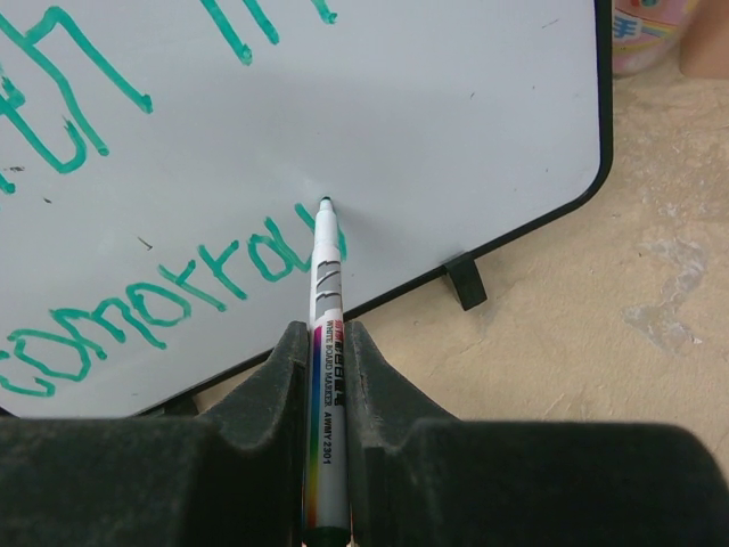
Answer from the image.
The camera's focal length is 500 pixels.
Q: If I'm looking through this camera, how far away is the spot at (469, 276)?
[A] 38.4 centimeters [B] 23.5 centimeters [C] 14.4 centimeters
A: B
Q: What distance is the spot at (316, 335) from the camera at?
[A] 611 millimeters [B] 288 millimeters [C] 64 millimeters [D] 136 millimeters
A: D
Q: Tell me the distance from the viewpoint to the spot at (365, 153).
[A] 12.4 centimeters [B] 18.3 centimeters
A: B
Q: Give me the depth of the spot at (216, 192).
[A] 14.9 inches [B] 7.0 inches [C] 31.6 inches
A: B
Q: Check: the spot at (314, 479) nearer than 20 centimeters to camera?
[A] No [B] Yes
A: B
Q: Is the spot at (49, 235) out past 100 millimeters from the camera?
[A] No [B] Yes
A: B
